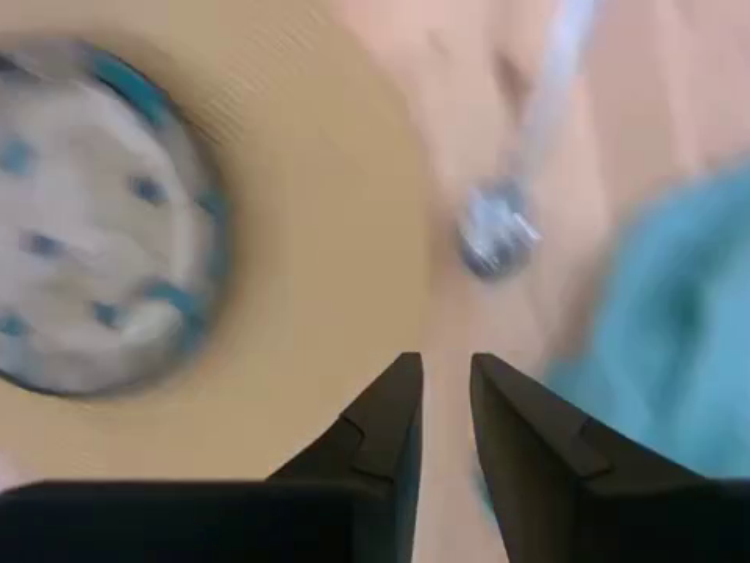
<question>Does the end effector need a leftward or rightward shift to align with the cloth at pixel (x=663, y=374)?</question>
<answer>right</answer>
<question>Let me know the depth of the cloth at pixel (x=663, y=374). Report lengths in m. Number only.</question>
<answer>0.271</answer>
<question>Vertically, in the gripper's view, how far is the cloth at pixel (x=663, y=374) from the jaws' center line? Report lengths in m.</question>
<answer>0.085 down</answer>
